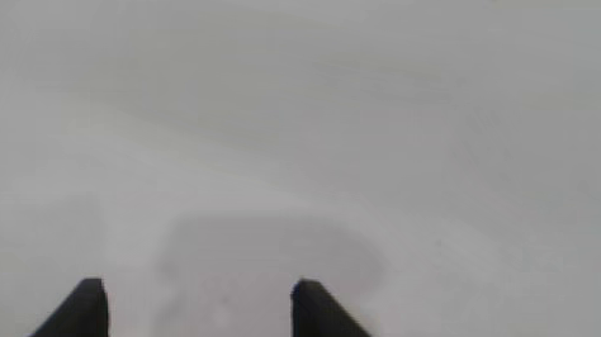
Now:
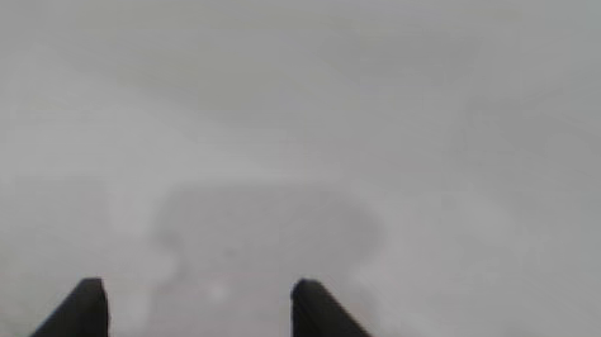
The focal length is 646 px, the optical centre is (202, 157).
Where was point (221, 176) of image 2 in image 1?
[217, 204]
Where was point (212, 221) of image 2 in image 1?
[210, 249]
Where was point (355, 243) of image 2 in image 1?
[353, 267]
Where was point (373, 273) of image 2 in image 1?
[372, 295]
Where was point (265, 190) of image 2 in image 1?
[262, 217]
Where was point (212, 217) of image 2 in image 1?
[210, 245]
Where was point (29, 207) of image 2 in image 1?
[29, 241]
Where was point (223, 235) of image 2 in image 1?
[222, 262]
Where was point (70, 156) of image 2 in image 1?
[68, 189]
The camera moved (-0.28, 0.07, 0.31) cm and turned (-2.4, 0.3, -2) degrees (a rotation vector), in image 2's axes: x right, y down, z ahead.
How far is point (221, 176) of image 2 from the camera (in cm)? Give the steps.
Same point in image 1: (217, 204)
Lens distortion: small
Without the rotation = (217, 204) rotated by (2.4, -0.3, 2) degrees = (212, 177)
Parallax in x = 212 - 221 = -9 px, too small to triangulate
Depth by eye ~ 24.2 cm
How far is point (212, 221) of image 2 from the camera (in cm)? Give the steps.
Same point in image 1: (210, 249)
Lens distortion: small
Without the rotation = (210, 249) rotated by (2.4, -0.3, 2) degrees = (204, 222)
Parallax in x = 204 - 212 = -8 px, too small to triangulate
Depth by eye ~ 23.9 cm
